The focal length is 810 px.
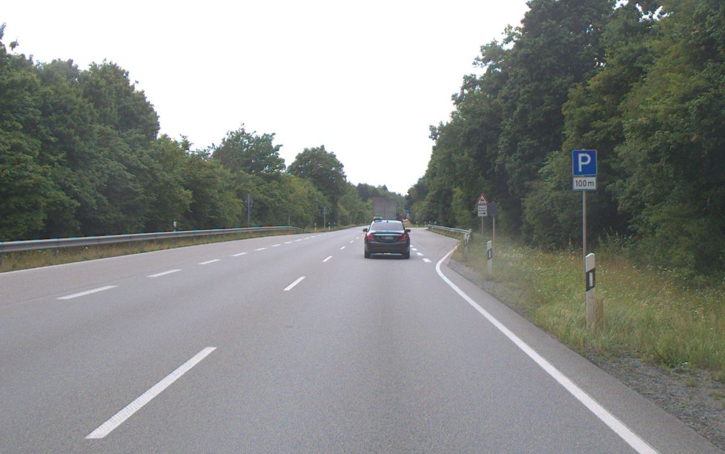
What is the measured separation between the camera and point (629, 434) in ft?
18.8

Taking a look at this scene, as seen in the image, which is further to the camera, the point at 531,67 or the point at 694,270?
the point at 531,67

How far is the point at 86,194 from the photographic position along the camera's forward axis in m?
36.1

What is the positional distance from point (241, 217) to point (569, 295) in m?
62.1

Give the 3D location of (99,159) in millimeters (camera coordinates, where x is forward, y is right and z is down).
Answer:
(37608, -11989, -2917)

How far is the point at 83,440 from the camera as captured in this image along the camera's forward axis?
5.72 meters

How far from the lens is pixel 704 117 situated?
19.4 meters

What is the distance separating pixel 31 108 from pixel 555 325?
29207 millimetres

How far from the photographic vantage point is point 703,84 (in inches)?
775

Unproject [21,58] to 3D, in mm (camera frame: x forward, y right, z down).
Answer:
(38024, -15686, -7399)

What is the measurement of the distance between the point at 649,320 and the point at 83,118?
3209cm

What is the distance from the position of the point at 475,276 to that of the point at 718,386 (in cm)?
1485

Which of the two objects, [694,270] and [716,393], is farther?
[694,270]

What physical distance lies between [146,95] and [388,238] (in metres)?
25.8

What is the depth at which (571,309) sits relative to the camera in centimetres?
1211

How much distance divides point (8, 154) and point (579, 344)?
26.9 metres

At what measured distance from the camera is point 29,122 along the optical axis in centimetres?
3385

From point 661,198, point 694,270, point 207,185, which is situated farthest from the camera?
point 207,185

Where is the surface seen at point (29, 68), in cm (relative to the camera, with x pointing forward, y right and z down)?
(3811, -1537, -699)

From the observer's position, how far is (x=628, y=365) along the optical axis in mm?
8731

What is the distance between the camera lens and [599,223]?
3546cm

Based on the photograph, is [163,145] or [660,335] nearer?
[660,335]

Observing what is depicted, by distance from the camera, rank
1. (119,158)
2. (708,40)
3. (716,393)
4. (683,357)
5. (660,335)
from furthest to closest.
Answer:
(119,158) → (708,40) → (660,335) → (683,357) → (716,393)
